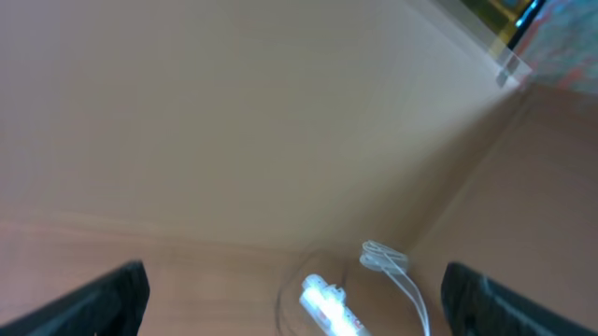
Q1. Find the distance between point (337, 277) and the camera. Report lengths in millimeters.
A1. approximately 911mm

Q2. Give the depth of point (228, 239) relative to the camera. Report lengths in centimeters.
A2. approximately 82.8cm

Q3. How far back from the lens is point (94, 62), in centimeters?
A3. approximately 52.0cm

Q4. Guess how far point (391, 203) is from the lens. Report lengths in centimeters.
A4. approximately 97.5cm

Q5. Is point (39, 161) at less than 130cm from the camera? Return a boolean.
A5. true

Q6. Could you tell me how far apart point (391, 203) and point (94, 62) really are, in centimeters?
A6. approximately 84.5cm

